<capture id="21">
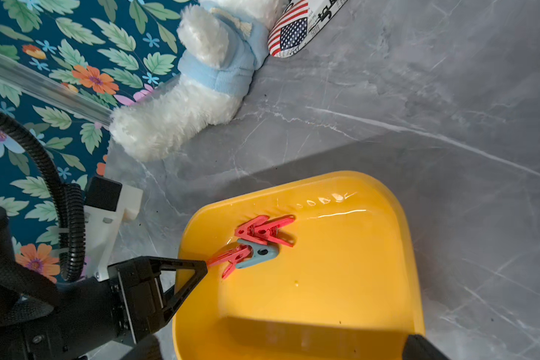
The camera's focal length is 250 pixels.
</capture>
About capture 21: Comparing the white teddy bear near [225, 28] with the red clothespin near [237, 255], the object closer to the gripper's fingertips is the red clothespin.
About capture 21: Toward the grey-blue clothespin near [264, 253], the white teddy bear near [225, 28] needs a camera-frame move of 4cm right, 23cm down and 2cm forward.
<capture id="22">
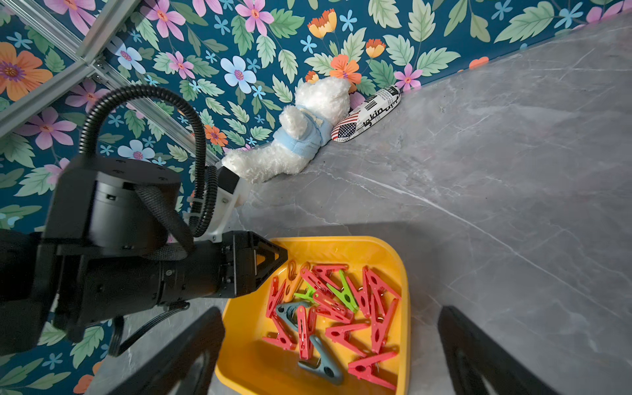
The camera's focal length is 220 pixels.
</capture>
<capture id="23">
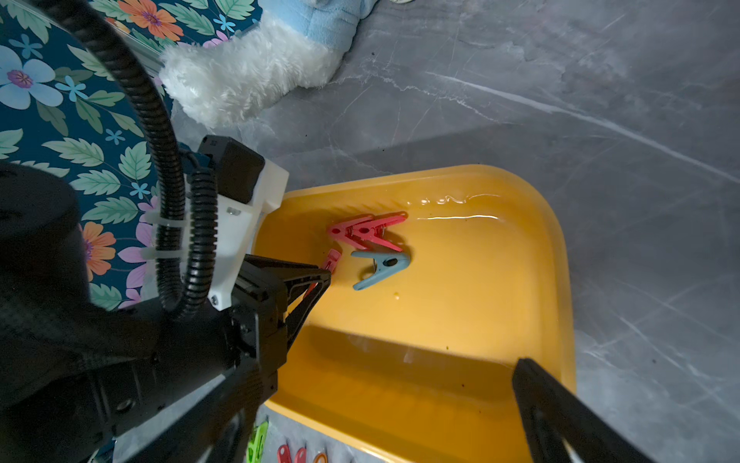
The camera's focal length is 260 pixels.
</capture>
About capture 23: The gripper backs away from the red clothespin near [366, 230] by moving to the right.
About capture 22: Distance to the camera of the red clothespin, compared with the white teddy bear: closer.
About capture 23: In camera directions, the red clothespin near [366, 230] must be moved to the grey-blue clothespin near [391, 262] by 2cm right, 3cm down and 1cm back.
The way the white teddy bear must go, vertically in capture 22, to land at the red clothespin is down.
